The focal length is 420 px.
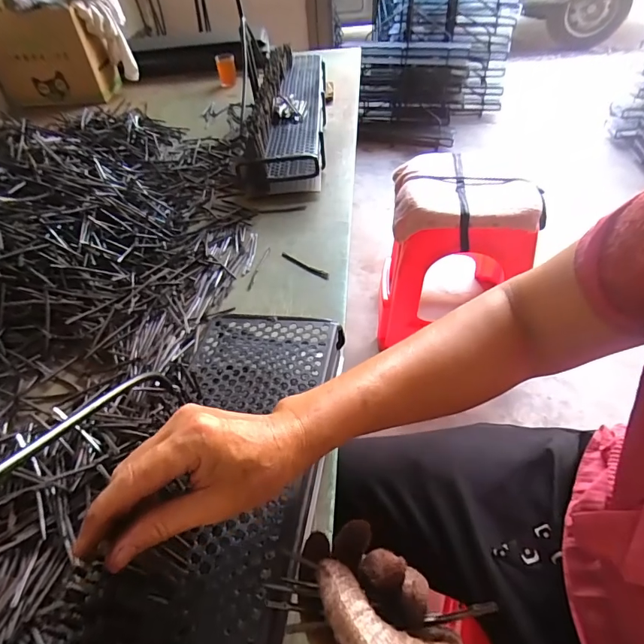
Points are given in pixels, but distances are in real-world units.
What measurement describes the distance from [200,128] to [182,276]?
2.070ft

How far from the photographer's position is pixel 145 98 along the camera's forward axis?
4.050 ft

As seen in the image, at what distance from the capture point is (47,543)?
38.3 centimetres

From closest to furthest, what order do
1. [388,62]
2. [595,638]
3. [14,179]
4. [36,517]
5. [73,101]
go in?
[595,638], [36,517], [14,179], [73,101], [388,62]

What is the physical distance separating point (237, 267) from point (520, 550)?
1.623 ft

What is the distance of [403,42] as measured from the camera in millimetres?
2288

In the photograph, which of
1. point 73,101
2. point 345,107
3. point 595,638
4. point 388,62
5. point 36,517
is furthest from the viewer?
point 388,62

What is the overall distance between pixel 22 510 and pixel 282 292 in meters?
0.379

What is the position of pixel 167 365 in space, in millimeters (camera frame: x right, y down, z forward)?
(-186, 51, 501)

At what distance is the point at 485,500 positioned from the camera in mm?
424

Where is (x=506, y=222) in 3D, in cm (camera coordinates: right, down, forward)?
(41.0, -22.5, 94.8)

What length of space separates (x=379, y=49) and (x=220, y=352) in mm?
2354

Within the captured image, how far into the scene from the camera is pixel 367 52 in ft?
7.147

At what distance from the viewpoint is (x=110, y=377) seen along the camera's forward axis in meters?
0.499

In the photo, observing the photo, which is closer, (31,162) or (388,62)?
(31,162)

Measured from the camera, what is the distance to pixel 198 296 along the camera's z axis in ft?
1.994

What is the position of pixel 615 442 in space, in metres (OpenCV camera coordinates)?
(0.255, 0.104, 0.380)

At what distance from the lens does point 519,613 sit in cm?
37.1

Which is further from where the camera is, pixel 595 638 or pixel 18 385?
pixel 18 385

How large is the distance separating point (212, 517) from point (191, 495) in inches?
0.67

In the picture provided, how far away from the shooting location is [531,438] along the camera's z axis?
468 millimetres

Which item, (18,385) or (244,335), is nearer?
(244,335)

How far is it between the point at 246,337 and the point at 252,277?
8.10 inches
